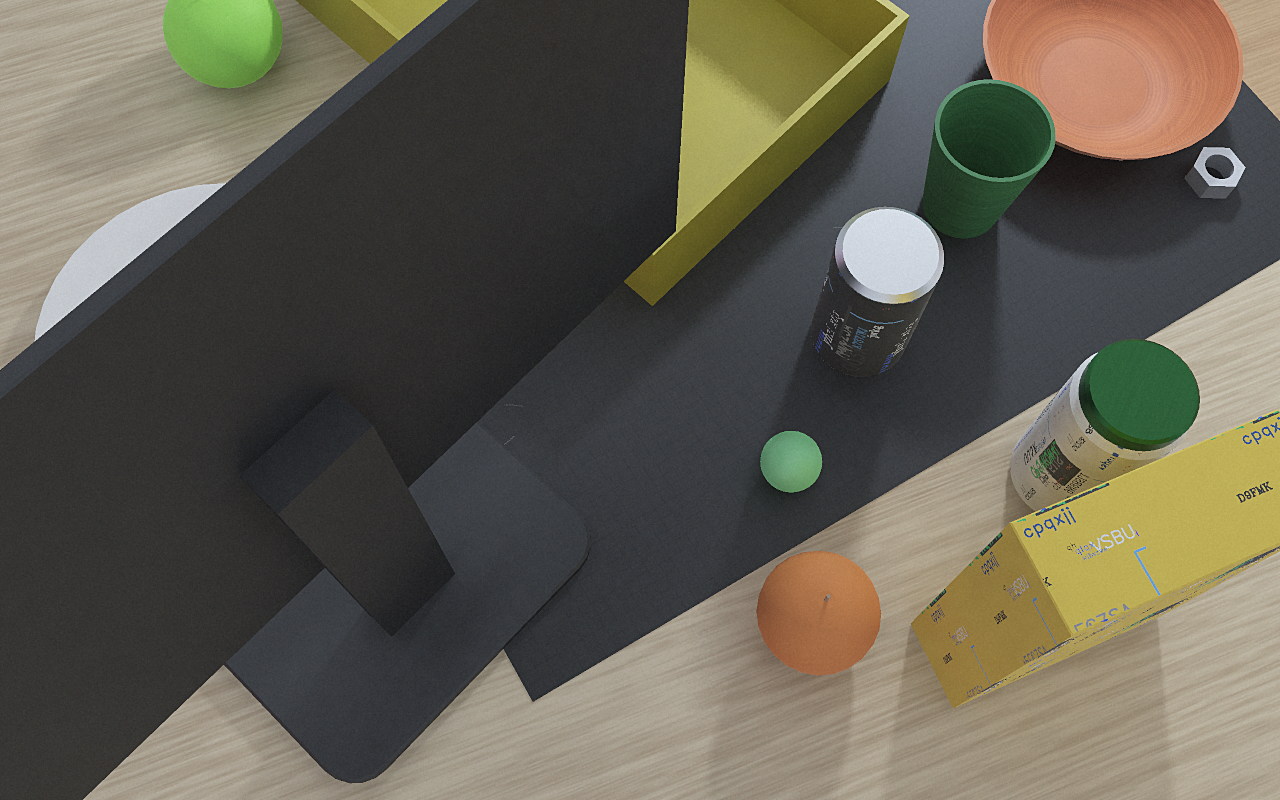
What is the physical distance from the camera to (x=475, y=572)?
31.77 inches

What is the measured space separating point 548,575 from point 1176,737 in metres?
0.400

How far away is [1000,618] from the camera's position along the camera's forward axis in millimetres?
649

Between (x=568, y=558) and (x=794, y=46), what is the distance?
43.1 cm

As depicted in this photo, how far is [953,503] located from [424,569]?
345 millimetres

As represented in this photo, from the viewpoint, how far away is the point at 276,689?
0.780m

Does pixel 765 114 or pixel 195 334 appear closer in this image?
pixel 195 334

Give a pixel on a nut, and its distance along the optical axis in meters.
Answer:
[1219,163], 0.922 meters

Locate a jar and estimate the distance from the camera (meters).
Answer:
(1106, 422), 0.696 meters

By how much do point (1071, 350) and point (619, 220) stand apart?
36.3cm

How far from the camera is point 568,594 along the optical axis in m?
0.812

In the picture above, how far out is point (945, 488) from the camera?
0.839 metres

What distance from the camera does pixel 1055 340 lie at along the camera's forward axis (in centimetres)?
87.8

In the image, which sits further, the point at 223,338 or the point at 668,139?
the point at 668,139

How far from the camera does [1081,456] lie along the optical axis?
733mm

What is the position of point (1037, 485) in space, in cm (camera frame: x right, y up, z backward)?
(25.0, -5.4, -80.0)

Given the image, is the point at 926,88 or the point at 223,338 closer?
the point at 223,338

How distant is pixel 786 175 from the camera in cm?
92.0

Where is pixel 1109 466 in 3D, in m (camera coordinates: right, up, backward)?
(0.268, -0.038, -0.725)
